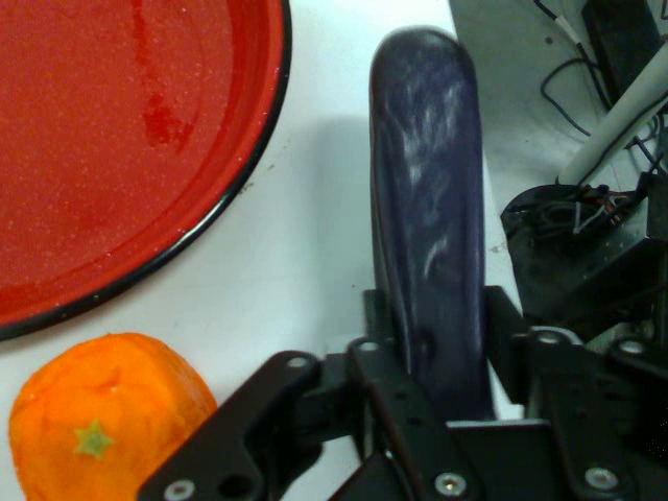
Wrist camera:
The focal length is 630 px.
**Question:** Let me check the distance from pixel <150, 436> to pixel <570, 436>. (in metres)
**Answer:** It comes to 0.115 metres.

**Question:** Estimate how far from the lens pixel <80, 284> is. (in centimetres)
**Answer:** Depth: 21.0 centimetres.

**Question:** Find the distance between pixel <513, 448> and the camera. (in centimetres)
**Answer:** Pixel <513, 448> sits about 11.4 centimetres away.

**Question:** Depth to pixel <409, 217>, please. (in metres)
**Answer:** 0.174 metres or so.

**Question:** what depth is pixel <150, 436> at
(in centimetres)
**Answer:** Maybe 17.6 centimetres.

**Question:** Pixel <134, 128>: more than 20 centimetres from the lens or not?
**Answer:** Yes

